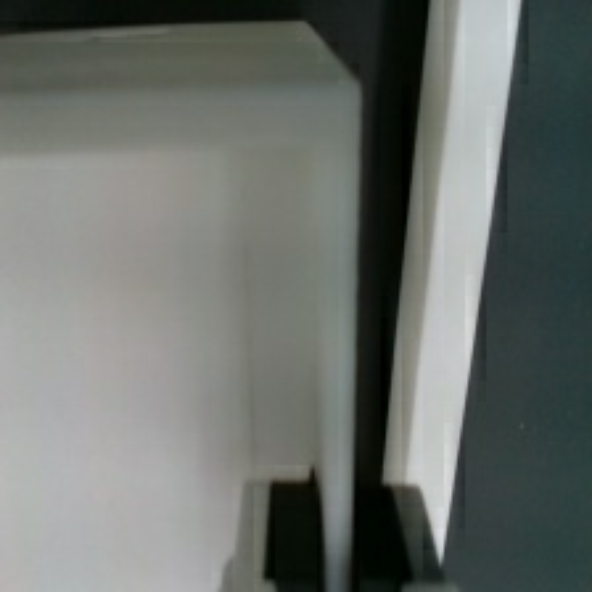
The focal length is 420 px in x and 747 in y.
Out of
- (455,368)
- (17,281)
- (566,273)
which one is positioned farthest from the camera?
(566,273)

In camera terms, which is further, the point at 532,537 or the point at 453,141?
the point at 532,537

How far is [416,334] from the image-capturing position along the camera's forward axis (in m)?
0.165

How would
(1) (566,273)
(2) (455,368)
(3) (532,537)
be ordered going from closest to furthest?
1. (2) (455,368)
2. (1) (566,273)
3. (3) (532,537)

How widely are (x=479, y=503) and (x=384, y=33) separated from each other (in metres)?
0.140

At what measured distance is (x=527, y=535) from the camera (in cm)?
21.9

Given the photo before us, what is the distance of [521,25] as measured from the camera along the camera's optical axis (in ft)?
0.545

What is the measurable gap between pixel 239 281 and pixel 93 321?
4.6cm

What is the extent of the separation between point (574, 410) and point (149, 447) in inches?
7.71

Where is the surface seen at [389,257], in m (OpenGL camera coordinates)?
(0.040, 0.008, -0.184)

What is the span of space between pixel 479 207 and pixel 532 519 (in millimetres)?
121

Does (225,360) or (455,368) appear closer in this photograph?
(225,360)

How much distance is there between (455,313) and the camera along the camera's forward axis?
15.8cm

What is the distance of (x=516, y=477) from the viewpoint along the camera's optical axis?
211mm

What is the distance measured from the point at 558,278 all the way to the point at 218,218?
15.5 cm

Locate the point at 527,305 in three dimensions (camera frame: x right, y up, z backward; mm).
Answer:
(104, -4, -192)

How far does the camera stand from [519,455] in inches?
8.21

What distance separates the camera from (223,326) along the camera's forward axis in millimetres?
135

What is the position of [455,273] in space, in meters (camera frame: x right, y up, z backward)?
(0.058, 0.004, -0.155)

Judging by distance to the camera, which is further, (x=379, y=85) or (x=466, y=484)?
(x=466, y=484)

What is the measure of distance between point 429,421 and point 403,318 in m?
0.028

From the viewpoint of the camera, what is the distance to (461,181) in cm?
14.8

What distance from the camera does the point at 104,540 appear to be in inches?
5.59
